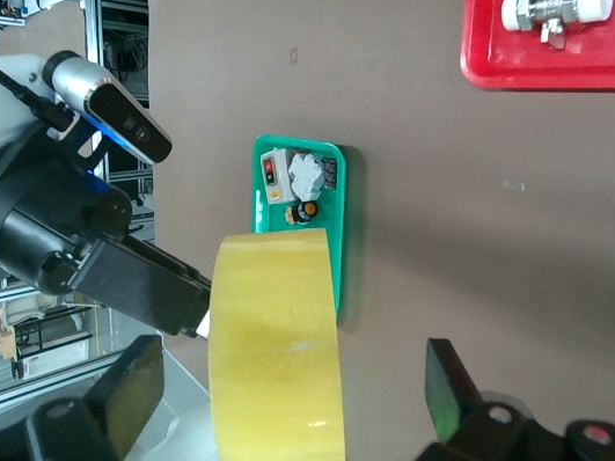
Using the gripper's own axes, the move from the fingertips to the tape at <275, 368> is 0.008 meters left, 0.006 meters down and 0.004 meters back.
